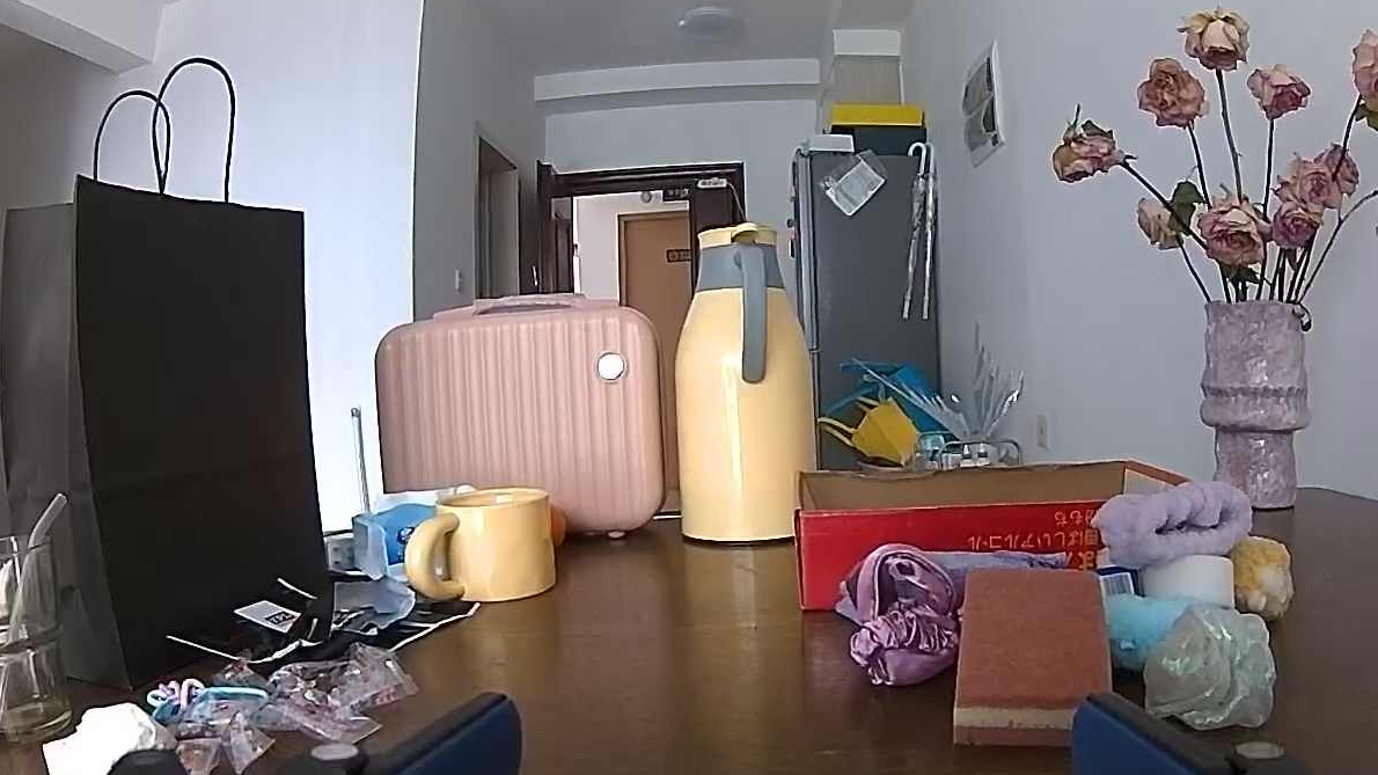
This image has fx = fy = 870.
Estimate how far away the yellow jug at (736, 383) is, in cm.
85.1
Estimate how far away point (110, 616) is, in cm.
40.2
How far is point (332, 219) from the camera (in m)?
2.726
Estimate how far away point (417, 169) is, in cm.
278.3
